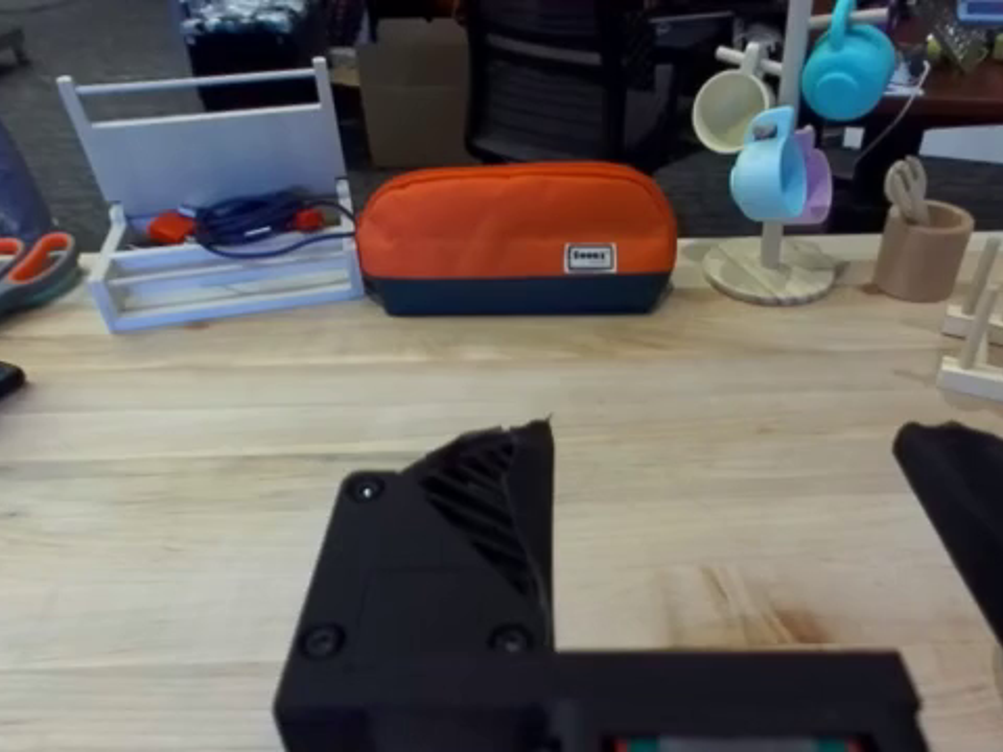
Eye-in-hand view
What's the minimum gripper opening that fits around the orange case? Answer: approx. 10.4 centimeters
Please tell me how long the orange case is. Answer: approx. 23.1 centimeters
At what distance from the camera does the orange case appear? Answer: approx. 53.7 centimeters
